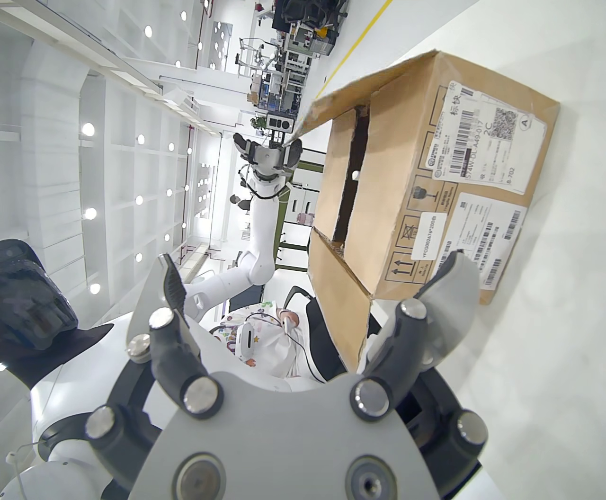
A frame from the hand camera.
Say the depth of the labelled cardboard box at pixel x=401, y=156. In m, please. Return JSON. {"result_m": 0.210}
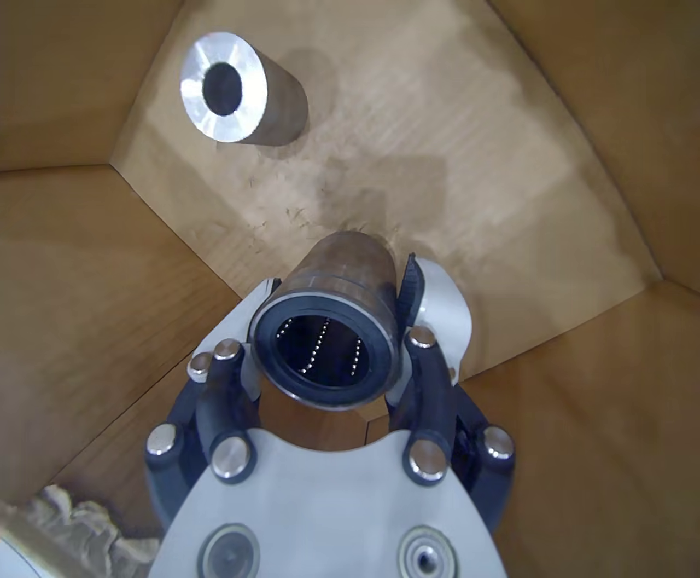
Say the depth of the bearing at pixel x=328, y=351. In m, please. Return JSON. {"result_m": 0.105}
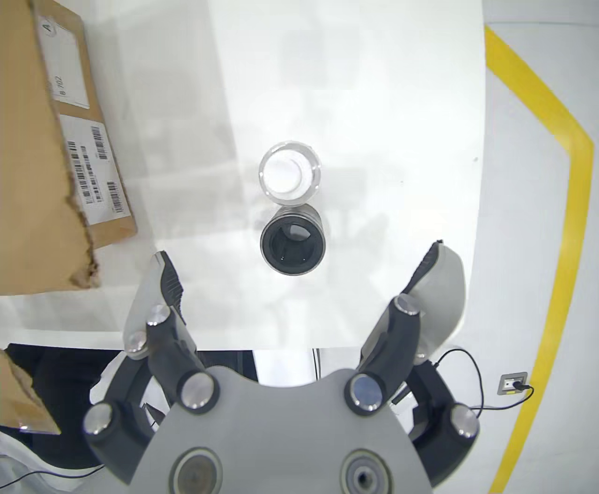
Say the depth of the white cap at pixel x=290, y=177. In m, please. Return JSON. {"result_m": 0.110}
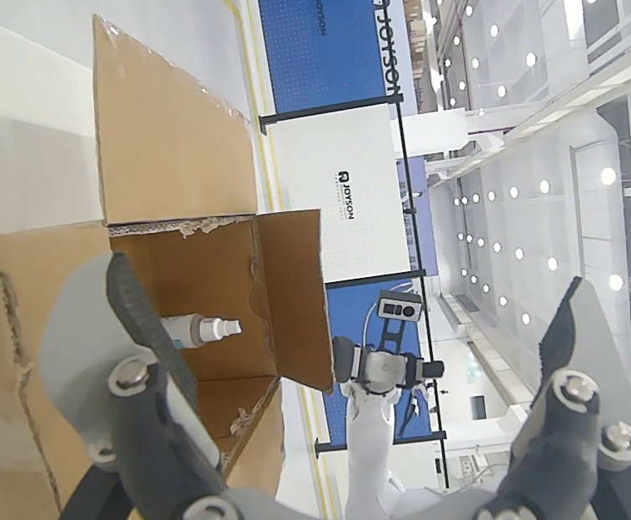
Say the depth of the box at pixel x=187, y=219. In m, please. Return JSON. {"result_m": 0.347}
